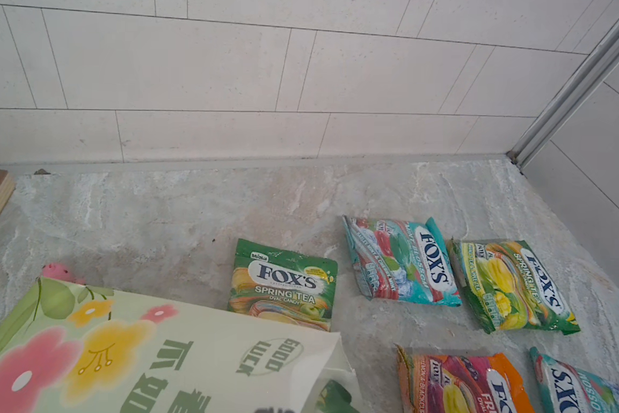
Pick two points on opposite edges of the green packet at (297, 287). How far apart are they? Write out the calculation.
Physical size ≈ 12.9 cm
Edge pixels: (232, 274), (334, 295)
Apparent size = √((334 - 232)² + (295 - 274)²) = 104 px
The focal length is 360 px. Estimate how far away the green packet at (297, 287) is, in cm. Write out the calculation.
Depth = focal length × physical size / apparent size = 360 × 12.9 / 104 = 44.7 cm
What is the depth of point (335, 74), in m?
0.549
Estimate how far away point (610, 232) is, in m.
0.640
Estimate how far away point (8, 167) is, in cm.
51.2
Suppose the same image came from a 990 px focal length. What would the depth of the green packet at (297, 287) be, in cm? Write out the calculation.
Depth = focal length × physical size / apparent size = 990 × 12.9 / 104 = 122.8 cm
